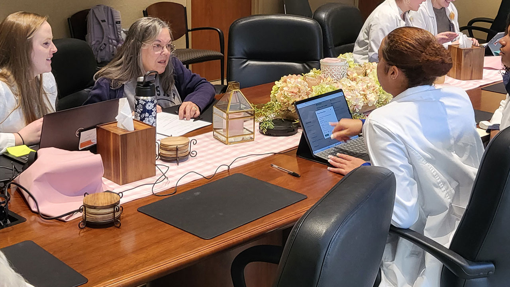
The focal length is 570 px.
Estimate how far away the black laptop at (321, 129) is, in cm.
200.4
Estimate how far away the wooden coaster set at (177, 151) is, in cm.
190.7
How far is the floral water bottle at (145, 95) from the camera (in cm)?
198.7
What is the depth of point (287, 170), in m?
1.821
